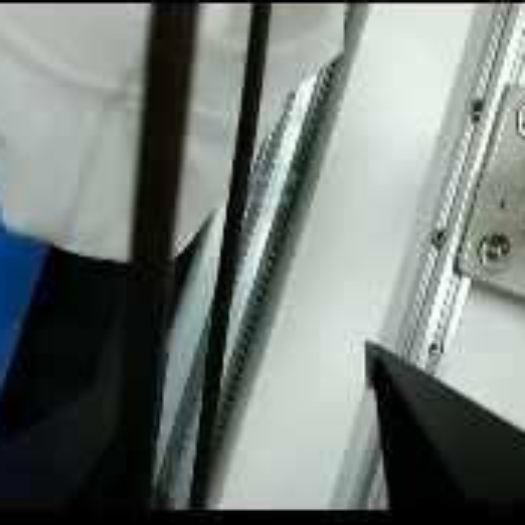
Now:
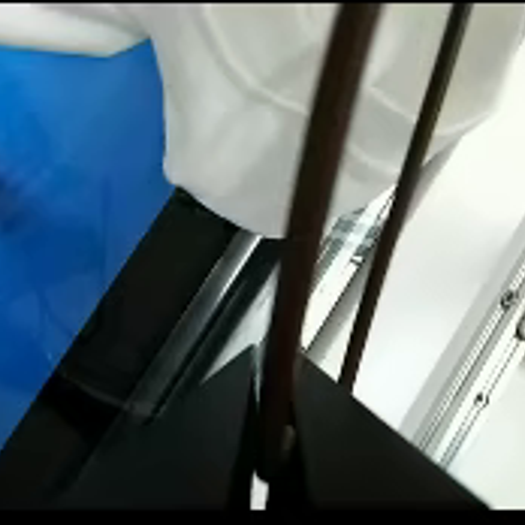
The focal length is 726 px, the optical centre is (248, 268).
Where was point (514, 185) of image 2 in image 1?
[416, 117]
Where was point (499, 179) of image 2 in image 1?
[398, 115]
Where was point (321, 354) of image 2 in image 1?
[259, 352]
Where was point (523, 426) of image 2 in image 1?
[487, 357]
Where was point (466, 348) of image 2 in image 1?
[409, 298]
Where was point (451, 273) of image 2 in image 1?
[373, 227]
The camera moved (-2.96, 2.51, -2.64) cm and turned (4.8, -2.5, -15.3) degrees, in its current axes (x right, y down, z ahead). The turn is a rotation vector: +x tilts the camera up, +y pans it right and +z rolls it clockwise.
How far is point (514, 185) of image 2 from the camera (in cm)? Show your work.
Match in image 1: (416, 117)
Lens distortion: small
Without the rotation = (416, 117) rotated by (-4.8, 2.5, 15.3) degrees = (473, 231)
Disparity in y = 231 - 185 = 46 px
Pixels from centre = 231 - 268 = -37 px
Depth = (focal length * move down - pixels from centre * move ahead) / disparity = (726 * 2.51 - (-37) * (-2.64)) / 46 = (1822.26 - 97.68) / 46 = 1724.58 / 46 = 37.5 cm
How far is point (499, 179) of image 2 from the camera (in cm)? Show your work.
Match in image 1: (398, 115)
Lens distortion: small
Without the rotation = (398, 115) rotated by (-4.8, 2.5, 15.3) degrees = (456, 224)
Disparity in y = 224 - 179 = 45 px
Pixels from centre = 224 - 268 = -44 px
Depth = (focal length * move down - pixels from centre * move ahead) / disparity = (726 * 2.51 - (-44) * (-2.64)) / 45 = (1822.26 - 116.16) / 45 = 1706.1 / 45 = 37.9 cm
